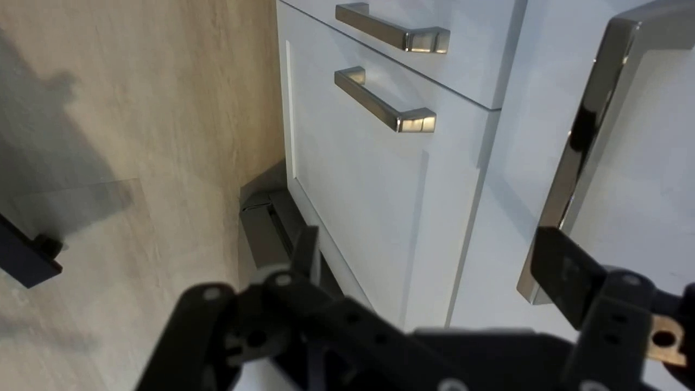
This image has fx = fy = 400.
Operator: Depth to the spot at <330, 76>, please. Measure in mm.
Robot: The spot at <330, 76> sits about 509 mm away.
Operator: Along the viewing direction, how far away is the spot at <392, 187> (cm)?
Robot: Maybe 40.3 cm.
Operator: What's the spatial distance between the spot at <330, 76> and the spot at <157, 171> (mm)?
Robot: ~537 mm
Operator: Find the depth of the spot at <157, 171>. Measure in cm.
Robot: Close to 86.3 cm.
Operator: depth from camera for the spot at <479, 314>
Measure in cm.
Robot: About 30.3 cm from the camera.
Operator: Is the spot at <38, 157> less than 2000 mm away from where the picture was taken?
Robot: yes
